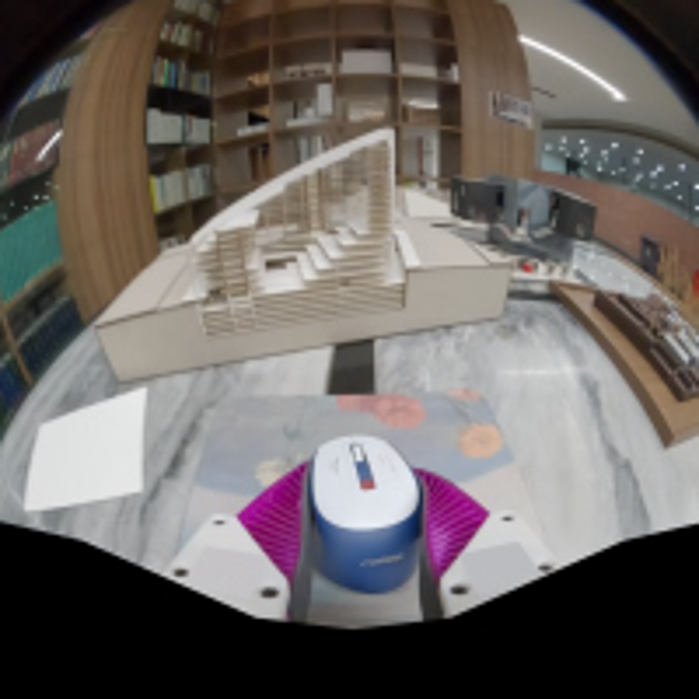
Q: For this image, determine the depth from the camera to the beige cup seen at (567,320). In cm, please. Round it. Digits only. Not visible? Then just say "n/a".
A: n/a
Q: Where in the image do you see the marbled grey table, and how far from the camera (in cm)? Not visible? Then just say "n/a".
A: (207,400), 29 centimetres
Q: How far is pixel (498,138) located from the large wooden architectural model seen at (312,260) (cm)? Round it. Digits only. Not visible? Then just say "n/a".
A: 269
